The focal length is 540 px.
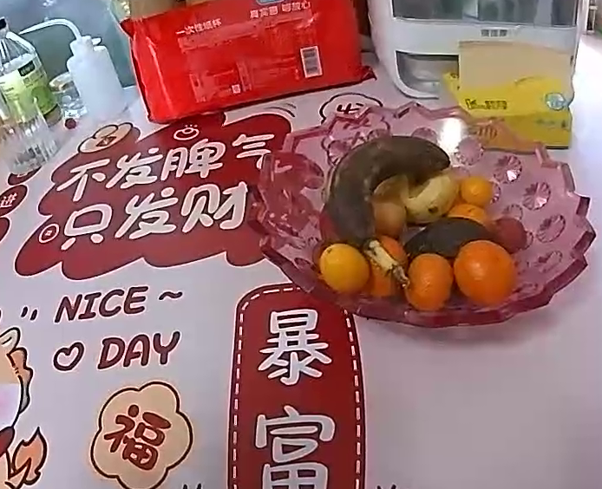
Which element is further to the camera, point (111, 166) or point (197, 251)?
point (111, 166)

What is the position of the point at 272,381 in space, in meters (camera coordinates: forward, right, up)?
(0.379, -0.020, -0.100)

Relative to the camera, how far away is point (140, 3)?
1.901 ft

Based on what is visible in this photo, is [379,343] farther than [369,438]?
Yes

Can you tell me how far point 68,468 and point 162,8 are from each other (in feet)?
1.708

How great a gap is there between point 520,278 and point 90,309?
0.368 meters

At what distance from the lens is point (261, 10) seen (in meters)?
0.606

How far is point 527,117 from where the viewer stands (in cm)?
53.2

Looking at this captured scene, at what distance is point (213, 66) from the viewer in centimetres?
63.6

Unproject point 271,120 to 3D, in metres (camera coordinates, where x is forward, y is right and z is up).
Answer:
(0.653, -0.033, 0.157)

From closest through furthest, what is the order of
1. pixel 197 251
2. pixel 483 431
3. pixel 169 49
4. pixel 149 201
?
1. pixel 483 431
2. pixel 197 251
3. pixel 149 201
4. pixel 169 49

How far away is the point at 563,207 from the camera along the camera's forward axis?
405 millimetres

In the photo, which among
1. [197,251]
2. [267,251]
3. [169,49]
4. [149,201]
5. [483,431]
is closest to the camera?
[483,431]

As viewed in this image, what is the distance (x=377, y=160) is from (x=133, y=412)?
0.871 ft

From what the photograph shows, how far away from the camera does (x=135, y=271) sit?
0.483 metres

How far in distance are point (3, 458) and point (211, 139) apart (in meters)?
0.432

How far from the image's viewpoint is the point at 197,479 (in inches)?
12.87

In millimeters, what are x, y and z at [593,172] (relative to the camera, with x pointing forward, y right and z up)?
(530, 324, 100)

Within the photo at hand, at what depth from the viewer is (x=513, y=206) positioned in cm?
45.1

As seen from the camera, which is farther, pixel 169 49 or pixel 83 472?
pixel 169 49

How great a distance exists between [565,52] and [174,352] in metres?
0.539

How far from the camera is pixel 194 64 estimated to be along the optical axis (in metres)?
0.631

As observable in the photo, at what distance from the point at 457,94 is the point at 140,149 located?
38.4cm
